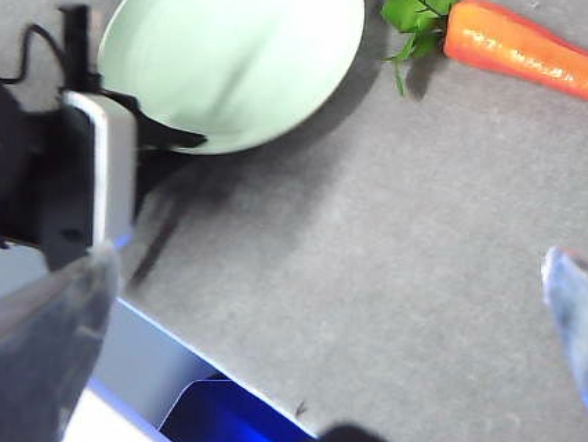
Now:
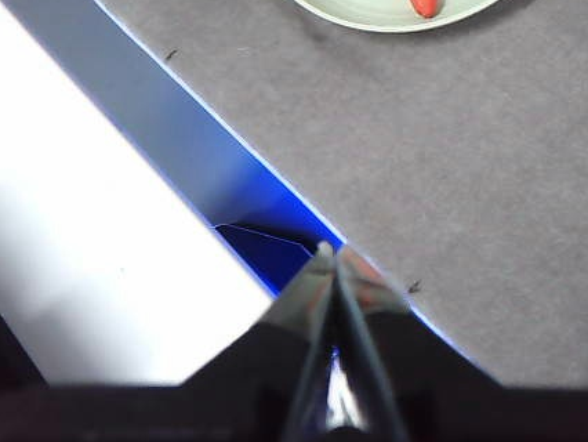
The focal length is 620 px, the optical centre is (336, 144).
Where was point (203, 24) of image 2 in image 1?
hidden
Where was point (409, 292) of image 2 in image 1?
[296, 414]
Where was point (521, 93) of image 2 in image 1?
[361, 195]
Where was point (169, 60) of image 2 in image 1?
hidden
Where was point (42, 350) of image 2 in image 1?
out of view
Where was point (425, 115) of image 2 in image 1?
[284, 236]
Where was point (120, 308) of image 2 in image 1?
out of view
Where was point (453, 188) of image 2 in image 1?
[320, 299]
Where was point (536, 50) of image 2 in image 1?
[367, 154]
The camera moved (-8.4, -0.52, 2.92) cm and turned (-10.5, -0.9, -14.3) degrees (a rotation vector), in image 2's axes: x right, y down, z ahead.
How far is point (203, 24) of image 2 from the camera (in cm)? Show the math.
Same point in image 1: hidden, so can't triangulate
Depth by eye ≈ 41.2 cm
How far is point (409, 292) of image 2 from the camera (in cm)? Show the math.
Same point in image 1: (296, 414)
Lens distortion: small
Corrected for the turn = (296, 414) rotated by (10.5, 0.9, 14.3) degrees = (260, 273)
Disparity in x = 260 - 409 = -149 px
Pixels from centre = 260 - 336 = -76 px
Depth = (focal length × move right - pixels from centre × move ahead) / disparity = (620 × (-8.4) - (-76) × 2.92) / (-149) = (-5208 - (-221.92)) / (-149) = -4986.08 / (-149) = 33.5 cm
